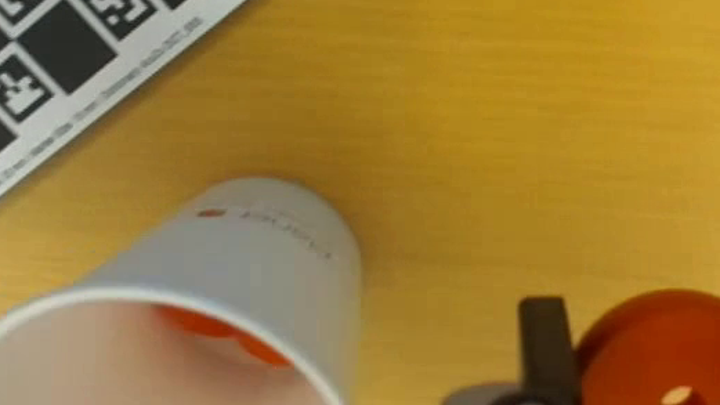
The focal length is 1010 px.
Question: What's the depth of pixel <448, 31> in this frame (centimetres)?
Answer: 28.4 centimetres.

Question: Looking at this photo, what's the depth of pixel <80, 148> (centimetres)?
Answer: 31.3 centimetres.

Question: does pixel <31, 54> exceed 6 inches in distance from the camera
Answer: Yes.

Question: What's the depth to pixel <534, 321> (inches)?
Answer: 6.0 inches.

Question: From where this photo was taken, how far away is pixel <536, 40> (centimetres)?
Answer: 28.1 centimetres.

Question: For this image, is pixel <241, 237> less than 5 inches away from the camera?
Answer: No.

